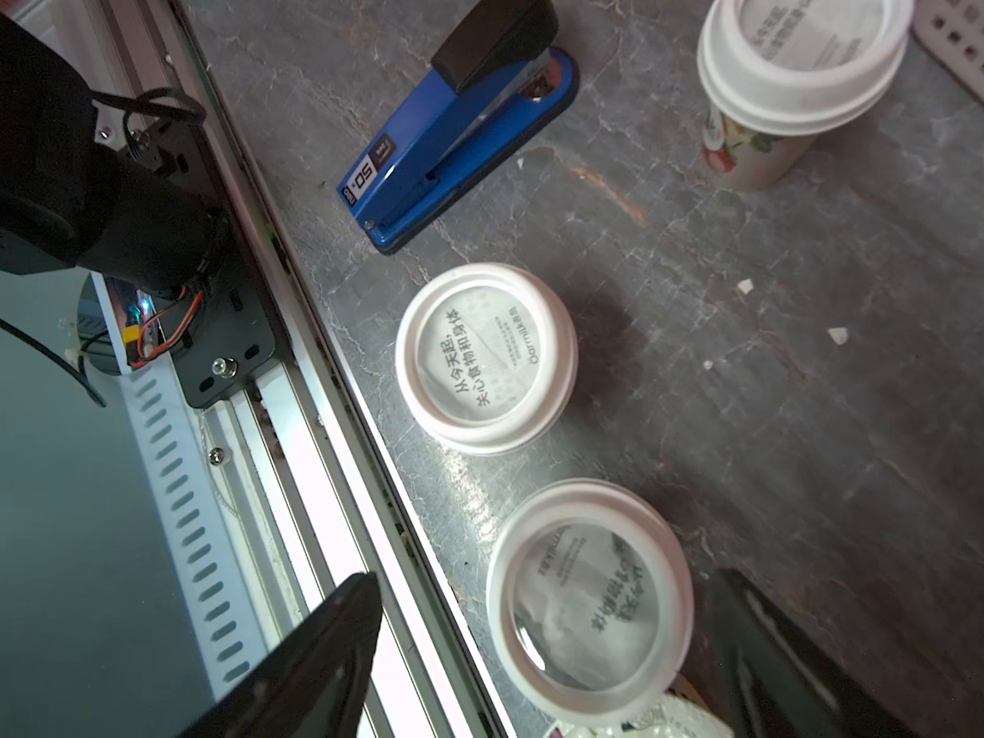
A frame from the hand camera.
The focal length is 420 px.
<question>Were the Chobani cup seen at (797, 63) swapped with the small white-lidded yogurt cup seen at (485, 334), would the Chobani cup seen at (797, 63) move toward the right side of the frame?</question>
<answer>no</answer>
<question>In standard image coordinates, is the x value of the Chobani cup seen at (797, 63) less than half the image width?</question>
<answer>no</answer>
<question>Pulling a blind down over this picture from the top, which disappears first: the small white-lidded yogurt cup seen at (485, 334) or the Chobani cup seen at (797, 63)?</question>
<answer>the Chobani cup</answer>
